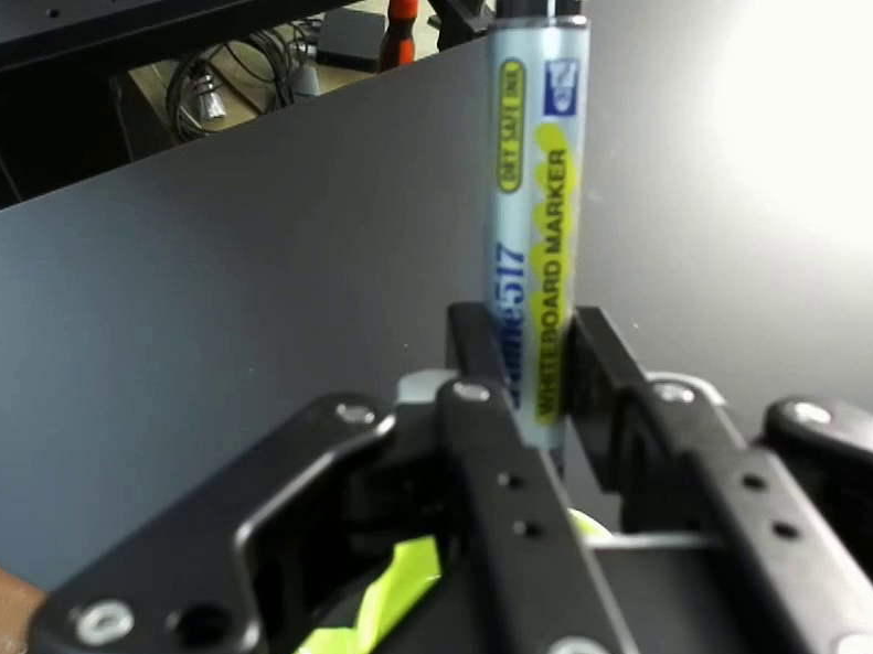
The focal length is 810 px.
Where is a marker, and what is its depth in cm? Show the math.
Location: (542, 200)
Edges: (489, 219), (577, 223)
Apparent size = sqrt((577 - 489)^2 + (223 - 219)^2) = 88 px
Actual size: about 1.7 cm
Depth = focal length * actual size / apparent size = 810 * 1.7 / 88 = 15.6 cm
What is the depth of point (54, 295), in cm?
35.3
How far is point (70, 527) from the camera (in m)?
0.305
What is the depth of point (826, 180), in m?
0.431
